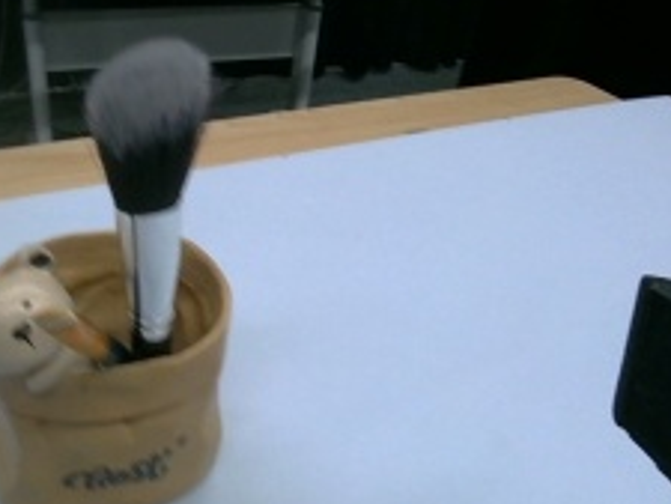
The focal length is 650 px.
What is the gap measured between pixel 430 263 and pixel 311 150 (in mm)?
158

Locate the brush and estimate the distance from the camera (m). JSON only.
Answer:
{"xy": [150, 114], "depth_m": 0.120}

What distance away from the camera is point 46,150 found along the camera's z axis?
0.432 meters

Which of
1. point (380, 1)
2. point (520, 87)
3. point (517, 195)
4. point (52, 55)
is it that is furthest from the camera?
point (380, 1)

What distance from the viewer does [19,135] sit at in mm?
1702

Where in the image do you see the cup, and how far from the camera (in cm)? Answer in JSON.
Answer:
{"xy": [111, 401], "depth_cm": 17.3}

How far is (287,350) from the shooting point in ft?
0.968

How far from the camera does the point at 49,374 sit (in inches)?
6.29

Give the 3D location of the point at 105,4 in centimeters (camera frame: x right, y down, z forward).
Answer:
(-57.1, -61.8, 155.2)

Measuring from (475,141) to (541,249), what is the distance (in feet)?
0.434

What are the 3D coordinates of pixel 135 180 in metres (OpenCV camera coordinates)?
(-0.041, -0.015, 0.127)

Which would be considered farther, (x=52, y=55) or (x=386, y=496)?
(x=52, y=55)

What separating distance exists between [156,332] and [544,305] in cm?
24.0

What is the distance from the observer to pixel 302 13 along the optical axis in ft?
5.829

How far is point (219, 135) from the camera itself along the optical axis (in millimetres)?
486

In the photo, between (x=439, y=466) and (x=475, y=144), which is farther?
(x=475, y=144)

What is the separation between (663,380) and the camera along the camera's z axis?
90mm

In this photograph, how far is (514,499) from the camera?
0.255 m

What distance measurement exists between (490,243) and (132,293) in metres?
0.274
